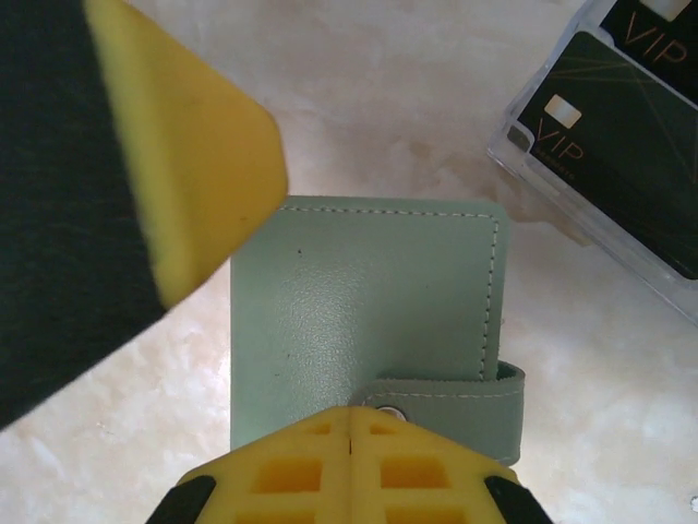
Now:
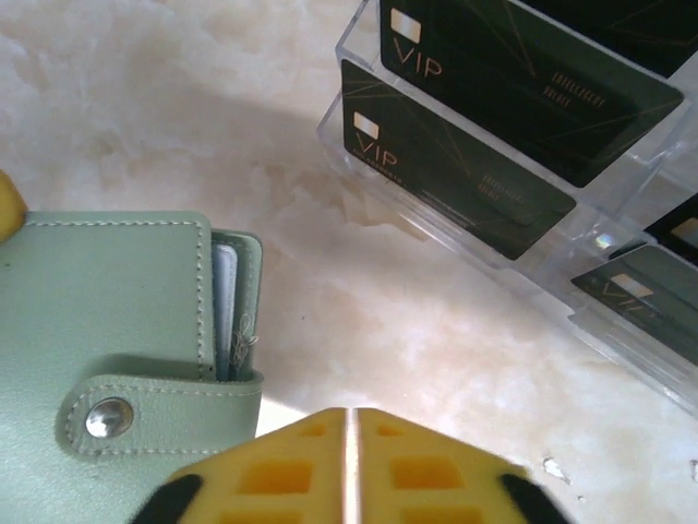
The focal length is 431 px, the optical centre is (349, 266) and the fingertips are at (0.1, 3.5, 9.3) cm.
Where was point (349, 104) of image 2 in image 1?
[552, 85]
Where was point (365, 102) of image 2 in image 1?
[582, 84]
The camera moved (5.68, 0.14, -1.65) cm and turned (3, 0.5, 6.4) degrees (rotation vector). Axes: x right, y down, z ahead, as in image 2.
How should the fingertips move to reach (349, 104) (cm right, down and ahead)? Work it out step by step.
Same point in image 1: (552, 85)
Lens distortion: small
Without the rotation = (552, 85) rotated by (-3, -0.5, -6.4) degrees = (524, 91)
Disparity in x = 524 - 349 = 175 px
Pixels from centre = 524 - 349 = 175 px
Depth = (focal length · move right - pixels from centre · move ahead) / disparity = (431 · 5.68 - 175 · (-1.65)) / 175 = (2448.08 - (-288.75)) / 175 = 2736.83 / 175 = 15.6 cm
Right of the camera = (x - centre x) · depth / focal length = (349 - 349) · 15.6 / 431 = 0.0 cm
Down from the camera = (y - centre y) · depth / focal length = (104 - 266) · 15.6 / 431 = -5.9 cm
From the fingertips = (right, down, depth) - fingertips = (0.0, -5.9, 15.6) - (0.1, 3.5, 9.3) = (-0.1, -9.4, 6.3) cm
Between the fingers? no
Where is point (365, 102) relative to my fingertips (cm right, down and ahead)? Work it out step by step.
Same point in image 1: (582, 84)
Lens distortion: small
Without the rotation = (582, 84) rotated by (-3, -0.5, -6.4) degrees = (552, 87)
Disparity in x = 552 - 365 = 187 px
Pixels from centre = 552 - 349 = 203 px
Depth = (focal length · move right - pixels from centre · move ahead) / disparity = (431 · 5.68 - 203 · (-1.65)) / 187 = (2448.08 - (-334.95)) / 187 = 2783.03 / 187 = 14.9 cm
Right of the camera = (x - centre x) · depth / focal length = (365 - 349) · 14.9 / 431 = 0.6 cm
Down from the camera = (y - centre y) · depth / focal length = (102 - 266) · 14.9 / 431 = -5.7 cm
From the fingertips = (right, down, depth) - fingertips = (0.6, -5.7, 14.9) - (0.1, 3.5, 9.3) = (0.5, -9.2, 5.6) cm
Between the fingers? no
